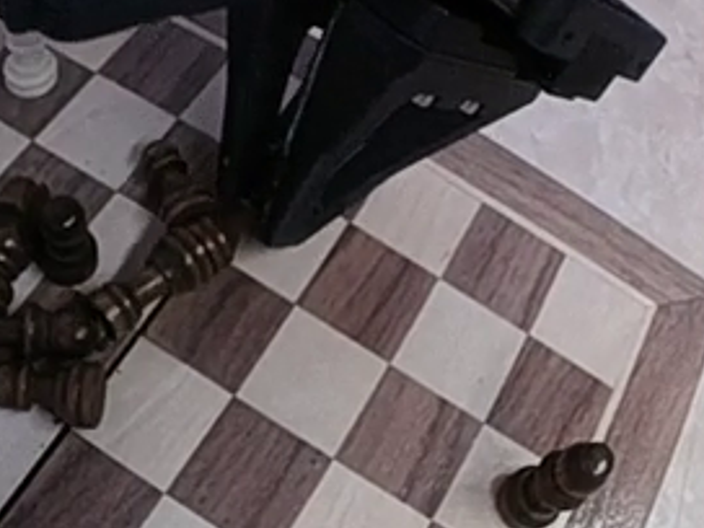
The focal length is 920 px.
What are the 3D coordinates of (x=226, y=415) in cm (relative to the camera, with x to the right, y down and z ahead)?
(-3.1, 3.8, 22.4)

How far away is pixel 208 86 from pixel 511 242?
10.1 centimetres

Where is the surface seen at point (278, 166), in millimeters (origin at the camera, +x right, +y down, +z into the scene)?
(-18, -24, 227)

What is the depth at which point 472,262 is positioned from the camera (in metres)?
0.261

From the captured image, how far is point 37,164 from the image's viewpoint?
24.3 cm

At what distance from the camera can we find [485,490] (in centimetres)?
23.2

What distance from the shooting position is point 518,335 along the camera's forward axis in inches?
10.03

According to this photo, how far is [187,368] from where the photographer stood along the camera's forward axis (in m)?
0.227

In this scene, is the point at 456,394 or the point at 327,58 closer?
the point at 327,58

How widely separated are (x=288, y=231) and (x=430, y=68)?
0.064m

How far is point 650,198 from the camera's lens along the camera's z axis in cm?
32.4

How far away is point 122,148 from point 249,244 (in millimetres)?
46

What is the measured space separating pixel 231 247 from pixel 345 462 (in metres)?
0.064

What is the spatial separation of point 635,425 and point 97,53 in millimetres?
193

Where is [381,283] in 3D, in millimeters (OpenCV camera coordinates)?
(8, 5, 251)

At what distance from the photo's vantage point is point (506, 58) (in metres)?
0.197

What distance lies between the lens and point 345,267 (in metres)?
0.251

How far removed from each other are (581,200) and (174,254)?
128mm

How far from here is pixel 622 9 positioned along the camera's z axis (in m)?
0.193

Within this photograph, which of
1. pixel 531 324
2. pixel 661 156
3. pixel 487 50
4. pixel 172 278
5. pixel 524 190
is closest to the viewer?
pixel 487 50

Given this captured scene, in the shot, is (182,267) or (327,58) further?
(182,267)

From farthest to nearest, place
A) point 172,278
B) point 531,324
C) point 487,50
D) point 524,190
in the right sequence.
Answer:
point 524,190
point 531,324
point 172,278
point 487,50
